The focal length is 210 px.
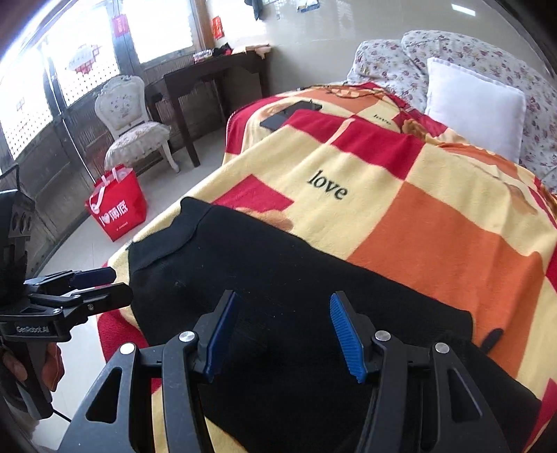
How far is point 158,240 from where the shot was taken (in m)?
0.20

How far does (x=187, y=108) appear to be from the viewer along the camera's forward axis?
183.5cm

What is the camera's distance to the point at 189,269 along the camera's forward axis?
169 millimetres

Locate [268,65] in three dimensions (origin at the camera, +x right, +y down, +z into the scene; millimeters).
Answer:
(-115, -1457, 1355)

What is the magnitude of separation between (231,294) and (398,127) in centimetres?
61.6

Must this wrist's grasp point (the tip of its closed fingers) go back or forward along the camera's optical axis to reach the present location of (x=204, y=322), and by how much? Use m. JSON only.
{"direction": "back", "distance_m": 0.044}

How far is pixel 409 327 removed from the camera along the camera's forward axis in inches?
4.35

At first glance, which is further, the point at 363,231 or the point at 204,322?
the point at 363,231

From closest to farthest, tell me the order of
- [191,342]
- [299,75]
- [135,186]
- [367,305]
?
1. [191,342]
2. [367,305]
3. [135,186]
4. [299,75]

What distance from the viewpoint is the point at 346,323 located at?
3.39 inches

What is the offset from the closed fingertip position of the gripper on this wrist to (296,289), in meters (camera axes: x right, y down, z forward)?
(0.009, -0.002, 0.017)

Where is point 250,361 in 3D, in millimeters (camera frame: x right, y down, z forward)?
(-20, 76, 117)

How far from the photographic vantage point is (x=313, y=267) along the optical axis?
0.506 ft

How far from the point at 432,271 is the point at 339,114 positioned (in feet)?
1.53

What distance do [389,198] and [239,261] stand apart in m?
0.17

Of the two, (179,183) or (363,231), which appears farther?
(179,183)

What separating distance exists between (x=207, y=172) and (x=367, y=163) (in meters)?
1.43

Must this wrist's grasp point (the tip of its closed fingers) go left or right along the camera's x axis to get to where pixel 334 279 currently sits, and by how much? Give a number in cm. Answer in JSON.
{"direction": "right", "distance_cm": 3.6}

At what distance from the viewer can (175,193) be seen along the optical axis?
132.7 centimetres

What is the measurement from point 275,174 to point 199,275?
17.2 cm

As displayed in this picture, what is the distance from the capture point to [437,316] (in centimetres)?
11.0

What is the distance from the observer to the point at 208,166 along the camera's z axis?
149.7cm

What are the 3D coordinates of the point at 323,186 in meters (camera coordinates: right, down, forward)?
(0.049, -0.062, 0.242)

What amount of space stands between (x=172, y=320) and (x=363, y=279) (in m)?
0.14

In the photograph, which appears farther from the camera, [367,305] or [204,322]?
[367,305]

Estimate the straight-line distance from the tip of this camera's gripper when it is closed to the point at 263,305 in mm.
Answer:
21

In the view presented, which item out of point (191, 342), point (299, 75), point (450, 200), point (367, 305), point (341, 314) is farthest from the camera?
point (299, 75)
